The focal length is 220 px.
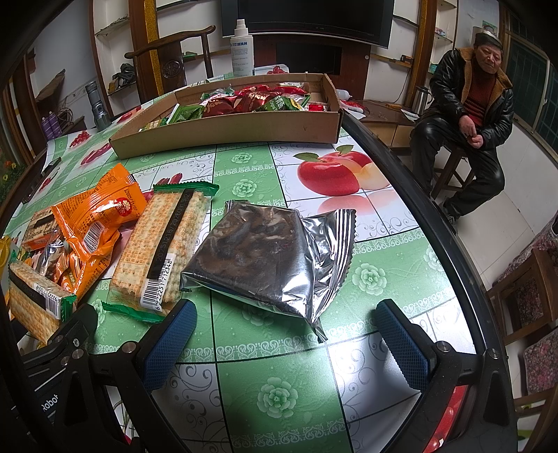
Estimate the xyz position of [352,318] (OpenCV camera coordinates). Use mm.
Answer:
(38, 44, 109)

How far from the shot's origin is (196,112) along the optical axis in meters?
0.225

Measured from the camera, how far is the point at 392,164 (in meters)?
0.185

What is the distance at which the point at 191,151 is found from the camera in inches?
8.56

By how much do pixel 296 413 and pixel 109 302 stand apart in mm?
138

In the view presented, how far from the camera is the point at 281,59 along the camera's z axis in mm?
1128

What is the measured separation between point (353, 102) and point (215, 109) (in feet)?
5.385

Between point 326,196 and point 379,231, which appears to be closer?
point 379,231

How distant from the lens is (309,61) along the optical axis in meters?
1.176

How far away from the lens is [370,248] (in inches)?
5.38

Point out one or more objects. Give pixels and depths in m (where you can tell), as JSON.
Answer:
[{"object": "cardboard tray", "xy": [227, 134], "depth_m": 0.205}, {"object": "silver foil pouch", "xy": [268, 258], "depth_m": 0.104}, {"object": "white spray bottle", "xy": [241, 48]}, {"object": "seated man", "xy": [470, 115]}]

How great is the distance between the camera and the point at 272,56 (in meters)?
1.095

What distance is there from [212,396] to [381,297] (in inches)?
4.31

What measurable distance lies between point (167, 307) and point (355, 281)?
0.111 m

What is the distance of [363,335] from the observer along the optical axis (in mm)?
103

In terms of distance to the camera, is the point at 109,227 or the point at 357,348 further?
the point at 109,227

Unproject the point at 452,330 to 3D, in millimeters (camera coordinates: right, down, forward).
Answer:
(107, 58, 97)

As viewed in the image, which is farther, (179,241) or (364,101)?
(364,101)
